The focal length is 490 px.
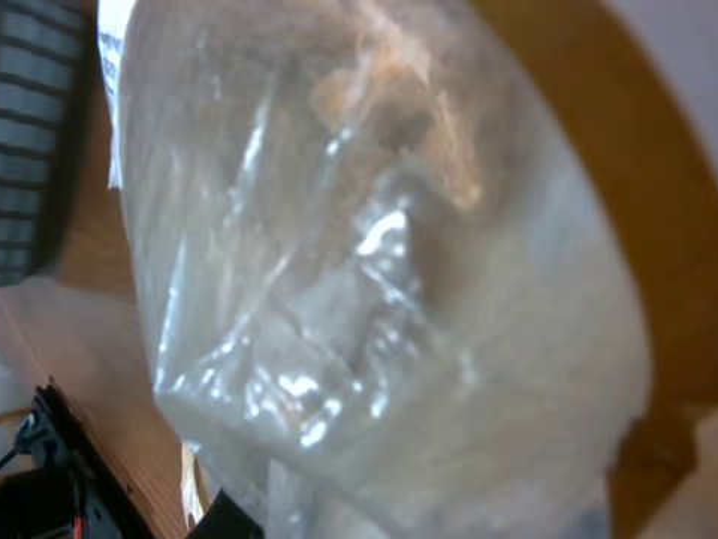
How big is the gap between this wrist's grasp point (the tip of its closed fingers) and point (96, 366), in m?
0.524

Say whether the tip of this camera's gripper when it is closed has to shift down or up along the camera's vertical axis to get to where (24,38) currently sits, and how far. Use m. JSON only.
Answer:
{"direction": "up", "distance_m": 0.268}

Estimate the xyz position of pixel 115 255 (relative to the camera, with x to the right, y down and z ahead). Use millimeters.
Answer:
(-270, -16, 515)

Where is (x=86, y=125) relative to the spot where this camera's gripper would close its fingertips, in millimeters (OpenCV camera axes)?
(-316, -206, 452)

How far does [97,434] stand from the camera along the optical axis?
0.516 m

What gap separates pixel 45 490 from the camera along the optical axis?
1.509 ft

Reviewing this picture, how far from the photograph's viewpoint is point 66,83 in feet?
1.663

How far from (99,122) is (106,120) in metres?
0.016

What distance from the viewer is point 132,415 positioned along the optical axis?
48.1 centimetres

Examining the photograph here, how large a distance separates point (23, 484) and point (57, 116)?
390mm

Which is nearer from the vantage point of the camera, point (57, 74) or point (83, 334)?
point (57, 74)

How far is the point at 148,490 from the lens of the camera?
45.6cm

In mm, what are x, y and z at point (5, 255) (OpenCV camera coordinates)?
(-411, -16, 526)

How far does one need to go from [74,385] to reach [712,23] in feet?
2.126

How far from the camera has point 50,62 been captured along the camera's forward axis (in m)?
0.484

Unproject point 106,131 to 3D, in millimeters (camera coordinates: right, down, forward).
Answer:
(-294, -162, 539)

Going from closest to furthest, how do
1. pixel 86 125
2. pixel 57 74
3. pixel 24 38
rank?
1. pixel 24 38
2. pixel 57 74
3. pixel 86 125

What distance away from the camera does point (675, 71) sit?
0.244m

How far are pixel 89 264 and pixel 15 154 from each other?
0.142 meters

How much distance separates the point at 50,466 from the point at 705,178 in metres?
0.607

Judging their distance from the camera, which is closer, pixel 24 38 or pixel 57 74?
pixel 24 38

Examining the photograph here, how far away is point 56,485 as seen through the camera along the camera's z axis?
0.469 metres

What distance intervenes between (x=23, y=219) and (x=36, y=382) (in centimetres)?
23.1

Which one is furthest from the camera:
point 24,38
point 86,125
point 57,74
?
point 86,125

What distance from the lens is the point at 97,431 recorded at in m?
0.517
